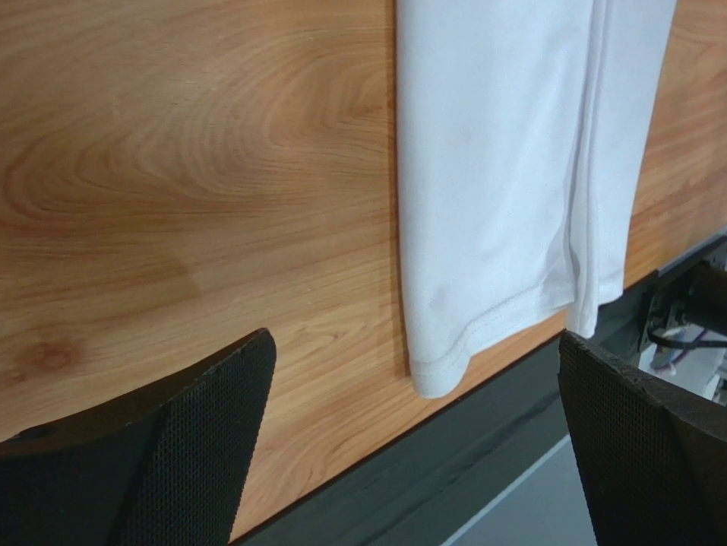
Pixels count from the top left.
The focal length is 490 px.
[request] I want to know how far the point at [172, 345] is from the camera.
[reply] roughly 17.2 cm
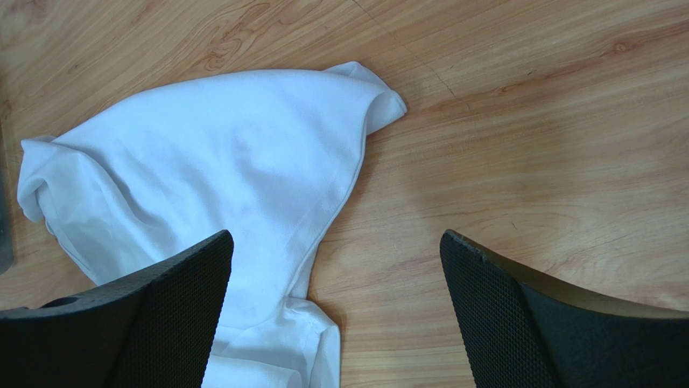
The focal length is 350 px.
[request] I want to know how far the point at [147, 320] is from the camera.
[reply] roughly 8.3 cm
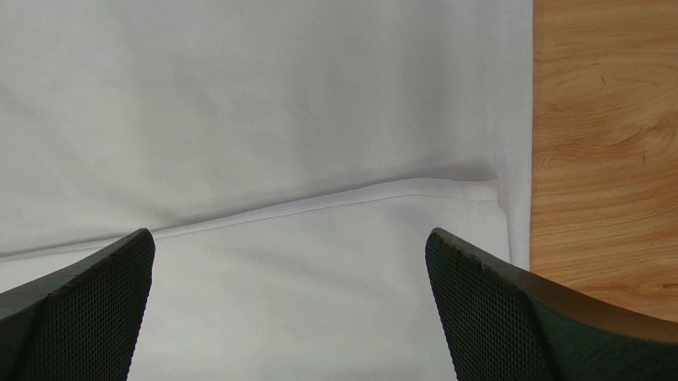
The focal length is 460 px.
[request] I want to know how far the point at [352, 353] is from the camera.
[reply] roughly 26.9 cm
